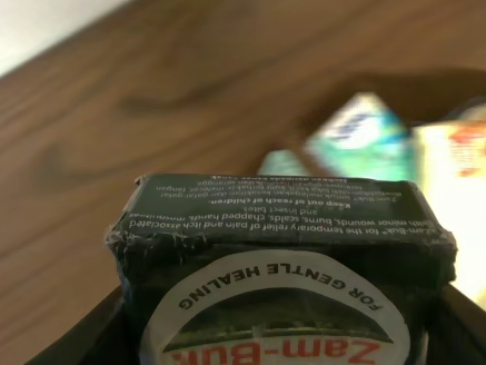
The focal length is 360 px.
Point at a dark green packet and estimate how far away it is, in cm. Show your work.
Pixel: (284, 269)
Edge pixels: (118, 269), (454, 269)
Span in pixels = 454 − 118 = 336 px
Physical span ≈ 6.0 cm
Depth = focal length × physical span ÷ span in pixels = 360 × 6.0 ÷ 336 = 6.4 cm
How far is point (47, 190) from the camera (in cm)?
24.7
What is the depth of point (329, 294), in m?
0.063
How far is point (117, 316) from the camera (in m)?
0.066
